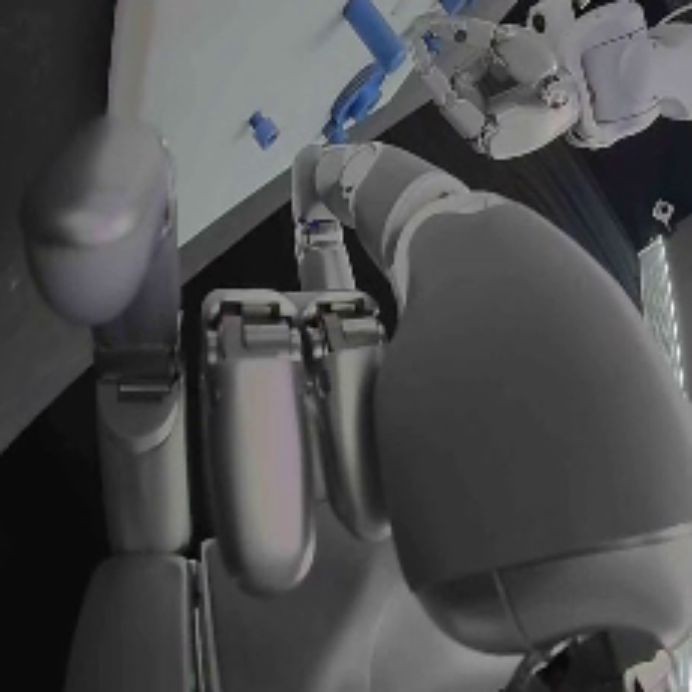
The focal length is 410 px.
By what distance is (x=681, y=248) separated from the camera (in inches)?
89.73

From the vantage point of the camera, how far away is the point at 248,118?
0.640ft

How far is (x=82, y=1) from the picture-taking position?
0.090 metres

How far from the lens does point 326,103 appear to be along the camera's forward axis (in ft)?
0.973

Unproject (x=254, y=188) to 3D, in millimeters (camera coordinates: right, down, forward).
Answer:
(-78, -103, 324)

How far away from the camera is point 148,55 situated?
0.341 feet

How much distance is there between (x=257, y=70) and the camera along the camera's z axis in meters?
0.161

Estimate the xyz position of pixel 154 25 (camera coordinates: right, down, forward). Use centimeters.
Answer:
(-5.9, -7.1, 9.7)

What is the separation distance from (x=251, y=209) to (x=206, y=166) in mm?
198

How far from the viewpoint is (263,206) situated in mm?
427

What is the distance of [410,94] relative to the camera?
55.7cm

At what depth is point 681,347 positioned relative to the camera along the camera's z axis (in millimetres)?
1987

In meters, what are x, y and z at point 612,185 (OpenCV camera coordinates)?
(2.118, -0.972, 2.651)

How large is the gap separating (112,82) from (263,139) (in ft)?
0.293
